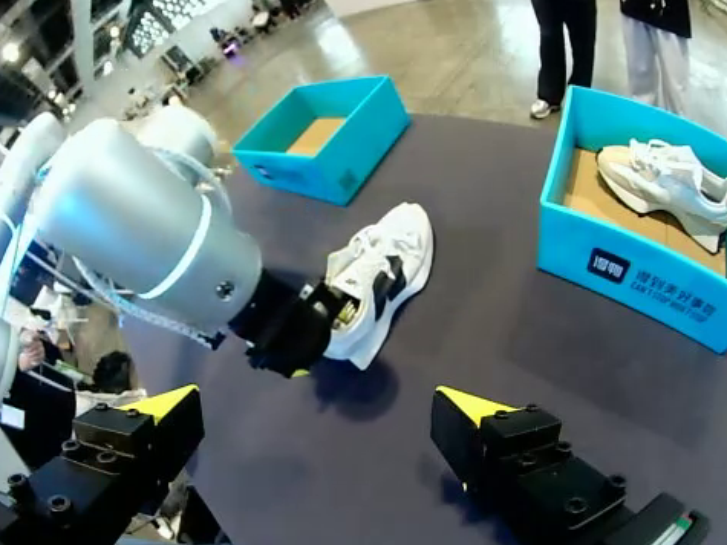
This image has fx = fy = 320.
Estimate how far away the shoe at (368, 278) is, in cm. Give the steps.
Physical size ≈ 13.2 cm
Opposite edges: (332, 253), (403, 303)
Size in pixels = √((403 - 332)² + (303 - 253)²) = 87 px
Distance from the camera = focal length · physical size / size in pixels = 320 · 13.2 / 87 = 48.6 cm
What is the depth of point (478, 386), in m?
0.368
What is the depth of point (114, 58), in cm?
488.5
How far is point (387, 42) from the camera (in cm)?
305.6
